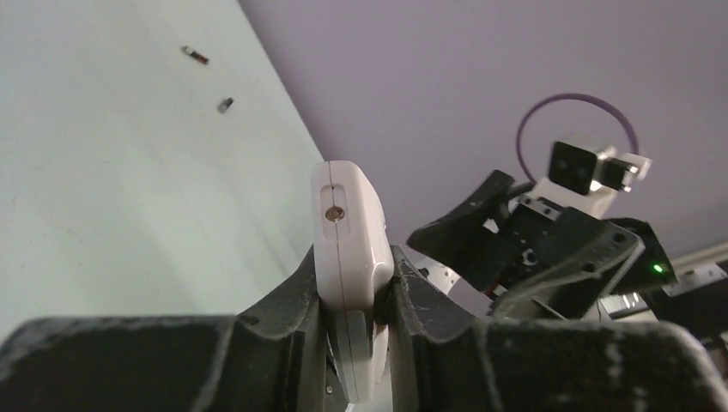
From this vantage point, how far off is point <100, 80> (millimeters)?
Roughly 385 millimeters.
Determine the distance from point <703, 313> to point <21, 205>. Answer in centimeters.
Straight line: 109.9 centimeters.
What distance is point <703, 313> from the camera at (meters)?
0.761 meters.
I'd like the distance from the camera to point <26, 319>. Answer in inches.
Looks like 9.7 inches.
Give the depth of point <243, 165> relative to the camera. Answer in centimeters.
Point <243, 165> sits about 54.3 centimeters away.
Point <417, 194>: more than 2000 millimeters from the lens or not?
no
